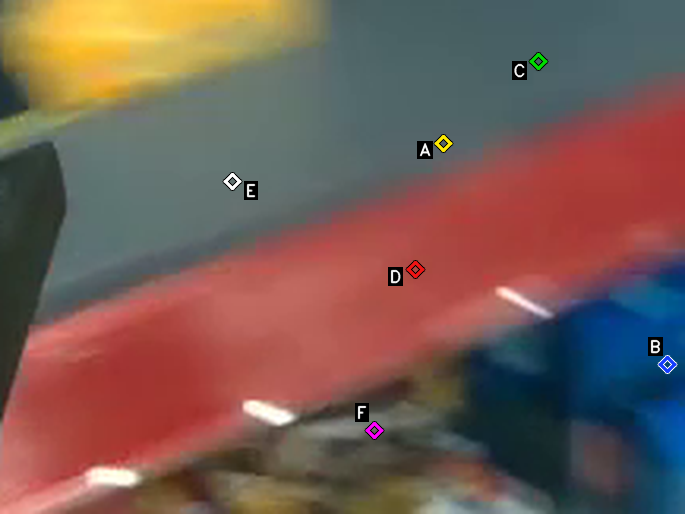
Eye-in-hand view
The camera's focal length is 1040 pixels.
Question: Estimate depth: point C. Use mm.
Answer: 269

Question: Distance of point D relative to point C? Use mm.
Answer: 71

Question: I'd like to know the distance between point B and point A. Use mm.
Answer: 330

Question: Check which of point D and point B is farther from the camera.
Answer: point B

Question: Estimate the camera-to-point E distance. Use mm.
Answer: 245

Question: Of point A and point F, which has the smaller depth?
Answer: point A

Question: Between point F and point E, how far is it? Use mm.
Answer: 271

